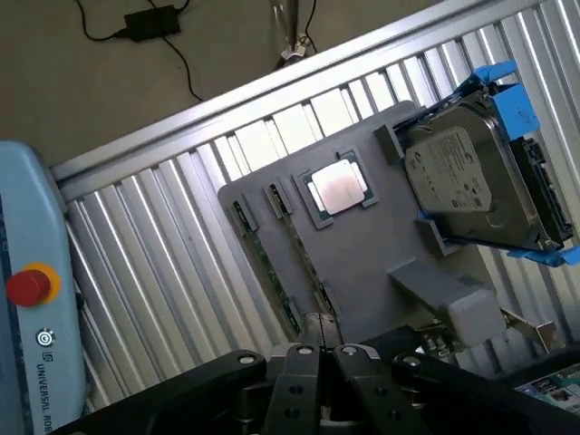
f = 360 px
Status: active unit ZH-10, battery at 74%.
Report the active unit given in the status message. ZH-10
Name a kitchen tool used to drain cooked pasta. A colander
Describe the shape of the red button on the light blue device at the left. The red button is round.
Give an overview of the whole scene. A grey plate holding computer parts rests on a ridged metal surface, with a hard drive in a blue-ended frame at its right. A light blue device with a red button is at the left, and a dark gripper reaches in from the bottom. Black cables lie on the floor beyond the metal surface.
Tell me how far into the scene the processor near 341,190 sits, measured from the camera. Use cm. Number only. 32.7
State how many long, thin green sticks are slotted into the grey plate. There are two long, thin green sticks in the plate.
